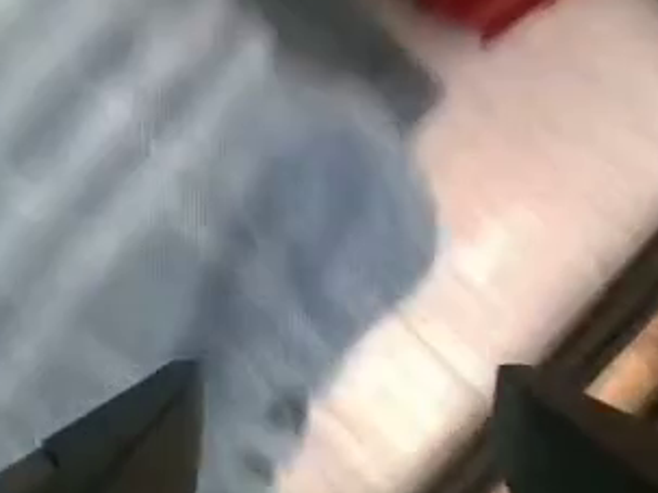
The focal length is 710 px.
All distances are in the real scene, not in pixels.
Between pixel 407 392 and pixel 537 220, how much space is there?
0.10m

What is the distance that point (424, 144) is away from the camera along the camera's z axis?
33.8 centimetres

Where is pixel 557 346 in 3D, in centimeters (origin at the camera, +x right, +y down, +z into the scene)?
(10.7, 4.7, 34.0)

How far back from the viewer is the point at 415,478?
1.044 feet

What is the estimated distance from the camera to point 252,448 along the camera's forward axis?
301mm

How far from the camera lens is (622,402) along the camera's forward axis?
33.6 centimetres

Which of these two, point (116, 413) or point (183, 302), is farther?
point (183, 302)

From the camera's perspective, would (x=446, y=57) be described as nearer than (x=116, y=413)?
No

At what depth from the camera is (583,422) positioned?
8.5cm

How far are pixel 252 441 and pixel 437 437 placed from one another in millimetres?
85

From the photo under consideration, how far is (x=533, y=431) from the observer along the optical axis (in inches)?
3.67

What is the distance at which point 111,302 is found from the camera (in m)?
0.28

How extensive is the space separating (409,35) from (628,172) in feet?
0.42

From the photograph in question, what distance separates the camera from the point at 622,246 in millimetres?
357

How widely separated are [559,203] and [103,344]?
0.22 m

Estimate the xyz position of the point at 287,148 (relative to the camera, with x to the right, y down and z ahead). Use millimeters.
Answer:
(-18, -42, 309)

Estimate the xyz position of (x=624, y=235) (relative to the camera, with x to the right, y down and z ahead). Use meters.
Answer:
(0.144, -0.005, 0.358)

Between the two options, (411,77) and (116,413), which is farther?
(411,77)

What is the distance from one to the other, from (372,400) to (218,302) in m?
0.08

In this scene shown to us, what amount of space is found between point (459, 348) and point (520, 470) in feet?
0.78

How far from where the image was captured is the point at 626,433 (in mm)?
82
